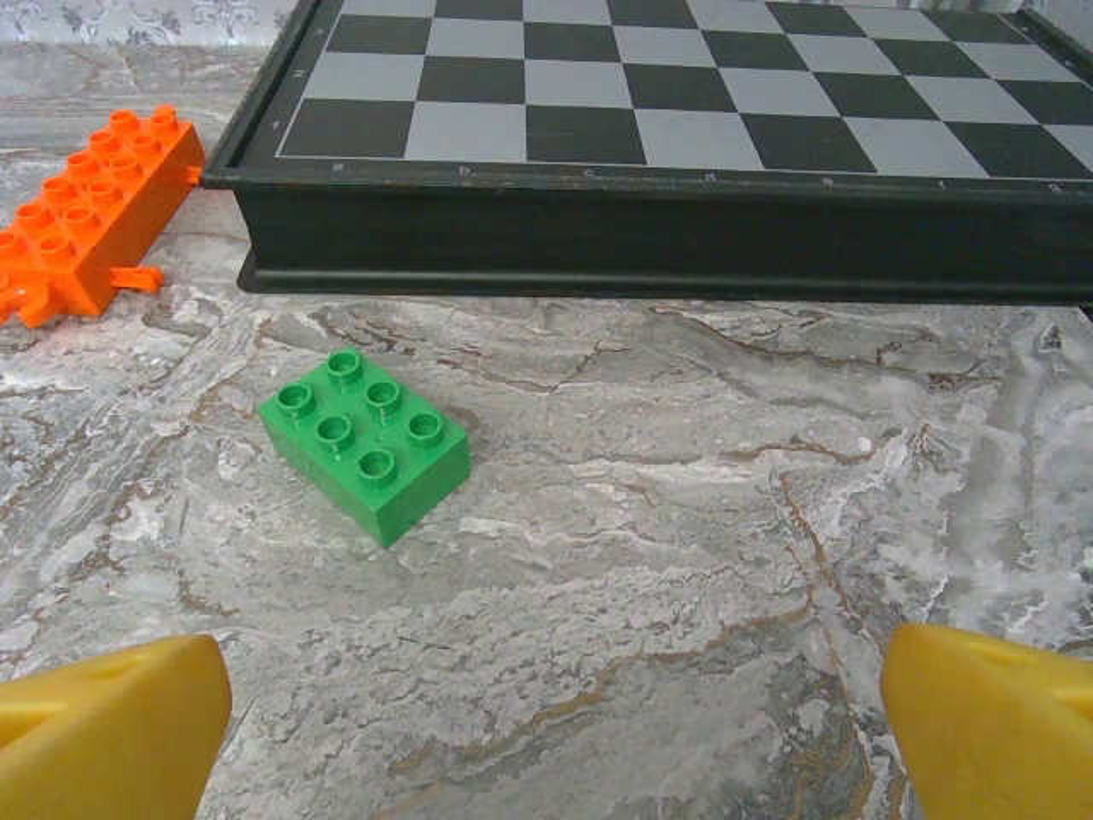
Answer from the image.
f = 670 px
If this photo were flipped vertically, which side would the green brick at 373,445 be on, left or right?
left
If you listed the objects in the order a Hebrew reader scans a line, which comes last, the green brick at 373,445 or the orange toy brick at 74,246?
the orange toy brick
